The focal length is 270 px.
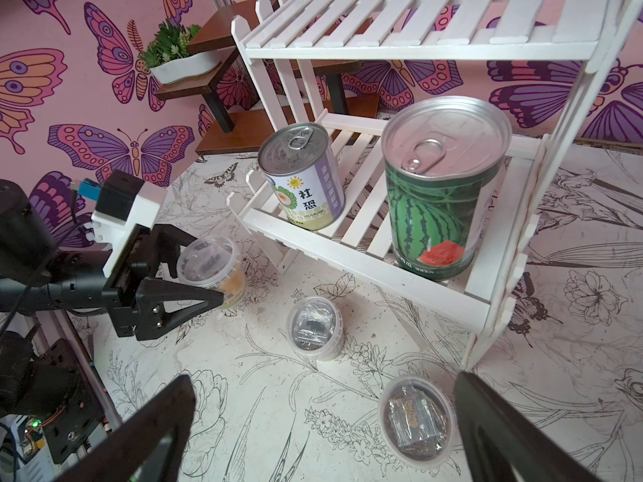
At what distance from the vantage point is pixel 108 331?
1.629ft

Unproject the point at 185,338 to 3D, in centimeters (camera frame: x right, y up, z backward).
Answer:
(-22.0, -14.6, -44.2)

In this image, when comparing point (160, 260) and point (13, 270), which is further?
point (160, 260)

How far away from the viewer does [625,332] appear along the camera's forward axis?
289 millimetres

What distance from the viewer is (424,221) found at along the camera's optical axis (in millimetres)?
184

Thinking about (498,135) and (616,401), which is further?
(616,401)

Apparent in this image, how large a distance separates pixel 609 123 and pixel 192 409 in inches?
25.05

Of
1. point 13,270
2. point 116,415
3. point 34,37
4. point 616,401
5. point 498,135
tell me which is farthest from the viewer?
point 34,37

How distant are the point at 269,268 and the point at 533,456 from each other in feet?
1.42

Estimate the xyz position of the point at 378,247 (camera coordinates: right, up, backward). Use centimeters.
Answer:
(5.9, -0.6, -27.7)

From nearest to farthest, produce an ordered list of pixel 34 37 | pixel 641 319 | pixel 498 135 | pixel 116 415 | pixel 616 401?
1. pixel 498 135
2. pixel 616 401
3. pixel 641 319
4. pixel 116 415
5. pixel 34 37

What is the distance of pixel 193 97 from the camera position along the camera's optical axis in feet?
2.43

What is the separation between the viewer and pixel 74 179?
60.9cm

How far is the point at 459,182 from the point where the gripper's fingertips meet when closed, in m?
0.12

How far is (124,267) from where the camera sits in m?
0.27

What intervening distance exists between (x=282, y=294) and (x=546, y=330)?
346mm

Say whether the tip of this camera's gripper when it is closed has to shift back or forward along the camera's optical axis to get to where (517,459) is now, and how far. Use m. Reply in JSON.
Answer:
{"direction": "back", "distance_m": 0.030}

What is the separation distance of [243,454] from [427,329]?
267mm

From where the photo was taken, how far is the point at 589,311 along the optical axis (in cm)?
30.9

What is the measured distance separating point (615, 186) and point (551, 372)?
27.7 cm

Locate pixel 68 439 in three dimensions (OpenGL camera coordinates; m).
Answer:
(-0.359, -0.263, -0.394)

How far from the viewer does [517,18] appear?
0.17 m

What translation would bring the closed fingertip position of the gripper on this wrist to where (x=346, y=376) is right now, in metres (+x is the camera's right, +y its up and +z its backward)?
(0.030, -0.111, -0.249)

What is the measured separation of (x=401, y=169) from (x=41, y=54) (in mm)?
729

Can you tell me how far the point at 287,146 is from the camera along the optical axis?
277 mm

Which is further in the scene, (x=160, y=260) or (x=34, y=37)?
(x=34, y=37)

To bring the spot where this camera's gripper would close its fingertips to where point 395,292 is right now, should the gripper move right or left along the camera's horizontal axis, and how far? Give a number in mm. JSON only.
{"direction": "right", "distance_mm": 64}
